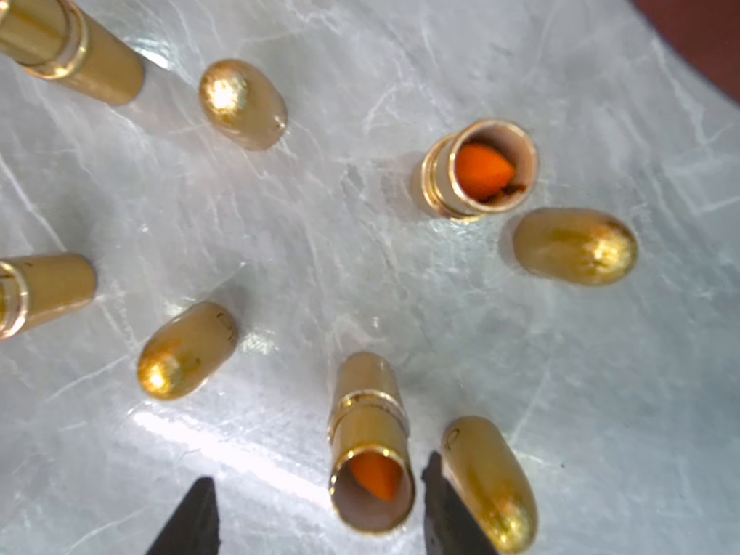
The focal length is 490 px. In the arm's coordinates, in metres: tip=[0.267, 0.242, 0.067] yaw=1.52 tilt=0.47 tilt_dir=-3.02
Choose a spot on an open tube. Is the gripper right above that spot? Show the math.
Open tube: pixel (372, 440)
Spot straight below the gripper: (325, 504)
Error right in the picture ≈ 0.009 m
Error up in the picture ≈ 0.012 m
Picture right, in the arm's axes = (cos(yaw), sin(yaw)) = (cos(1.52), sin(1.52)) = (0.051, 0.999)
Picture up, in the arm's axes = (-sin(yaw), cos(yaw)) = (-0.999, 0.051)
Move = error right × picture right + error up × picture up = 0.009 × (0.051, 0.999) + 0.012 × (-0.999, 0.051) = (-0.012, 0.010) m
New position = tip + move = (0.267, 0.242) + (-0.012, 0.010) = (0.255, 0.252) m
Length of the move = √((-0.012)² + 0.010²) = 0.016 m
Lined up (within 0.02 m)? 0.016 < 0.02, so yes
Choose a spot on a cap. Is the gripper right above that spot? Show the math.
Cap: pixel (489, 482)
Spot straight below the gripper: (325, 504)
Error right in the picture ≈ 0.038 m
Error up in the picture ≈ -0.007 m (measured in the arm's xy plane; from this camera angle, the point appears above the landing spot)
Picture right, in the arm's axes = (cos(yaw), sin(yaw)) = (cos(1.52), sin(1.52)) = (0.051, 0.999)
Picture up, in the arm's axes = (-sin(yaw), cos(yaw)) = (-0.999, 0.051)
Move = error right × picture right + error up × picture up = 0.038 × (0.051, 0.999) + (-0.007) × (-0.999, 0.051) = (0.009, 0.038) m
New position = tip + move = (0.267, 0.242) + (0.009, 0.038) = (0.276, 0.280) m
Length of the move = √(0.009² + 0.038²) = 0.039 m
Lined up (within 0.02 m)? 0.039 ≥ 0.02, so no
